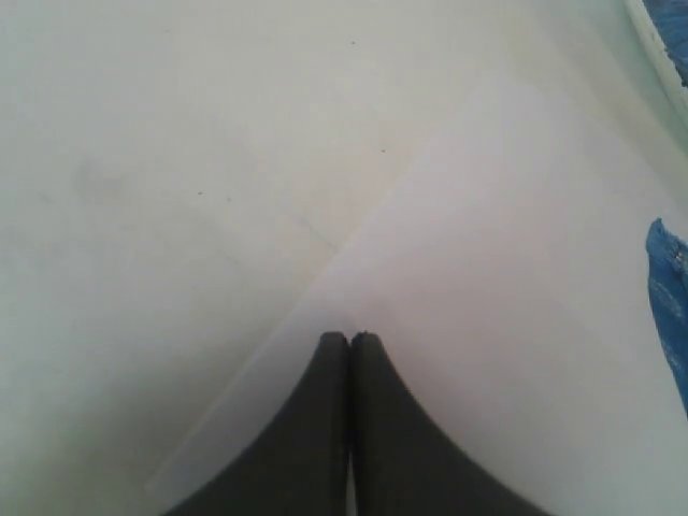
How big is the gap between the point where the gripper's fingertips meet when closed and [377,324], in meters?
0.02

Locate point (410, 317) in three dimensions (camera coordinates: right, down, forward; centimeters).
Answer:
(1.7, 2.1, 13.4)

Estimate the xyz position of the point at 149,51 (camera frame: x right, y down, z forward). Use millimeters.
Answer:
(-52, -49, 145)

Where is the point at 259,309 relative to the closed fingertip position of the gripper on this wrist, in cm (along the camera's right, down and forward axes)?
(-2.1, -1.5, 0.1)

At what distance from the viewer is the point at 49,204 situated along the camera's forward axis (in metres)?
0.12

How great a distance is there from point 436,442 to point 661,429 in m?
0.10

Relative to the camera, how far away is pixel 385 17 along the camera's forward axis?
192mm

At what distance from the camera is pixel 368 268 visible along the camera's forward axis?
13.7 cm

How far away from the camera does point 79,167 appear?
0.12 metres

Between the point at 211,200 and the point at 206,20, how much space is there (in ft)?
0.20

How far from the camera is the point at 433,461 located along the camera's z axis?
7.1 cm

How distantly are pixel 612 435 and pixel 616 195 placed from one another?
91 mm

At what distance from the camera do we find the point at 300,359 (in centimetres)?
11.9

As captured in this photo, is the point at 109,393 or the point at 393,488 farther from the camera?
the point at 109,393

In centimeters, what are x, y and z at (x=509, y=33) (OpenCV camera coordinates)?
(6.8, -8.2, 21.9)

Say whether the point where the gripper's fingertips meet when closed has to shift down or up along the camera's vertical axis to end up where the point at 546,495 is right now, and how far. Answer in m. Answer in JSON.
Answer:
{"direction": "down", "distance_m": 0.029}

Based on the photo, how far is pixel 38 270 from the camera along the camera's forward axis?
10.8 cm

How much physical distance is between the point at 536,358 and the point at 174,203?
0.334ft

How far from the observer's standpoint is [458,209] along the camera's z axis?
0.524ft

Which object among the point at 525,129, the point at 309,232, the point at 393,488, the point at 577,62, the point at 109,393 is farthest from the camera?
the point at 577,62

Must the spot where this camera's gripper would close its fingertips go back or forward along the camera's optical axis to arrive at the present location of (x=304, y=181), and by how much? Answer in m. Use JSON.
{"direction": "forward", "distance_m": 0.024}

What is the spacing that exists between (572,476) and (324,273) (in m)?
0.08

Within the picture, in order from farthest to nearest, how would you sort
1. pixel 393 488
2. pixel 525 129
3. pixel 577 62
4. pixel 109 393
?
1. pixel 577 62
2. pixel 525 129
3. pixel 109 393
4. pixel 393 488

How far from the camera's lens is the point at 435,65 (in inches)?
7.47

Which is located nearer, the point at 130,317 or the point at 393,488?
the point at 393,488

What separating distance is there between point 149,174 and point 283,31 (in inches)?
2.75

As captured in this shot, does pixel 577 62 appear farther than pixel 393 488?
Yes
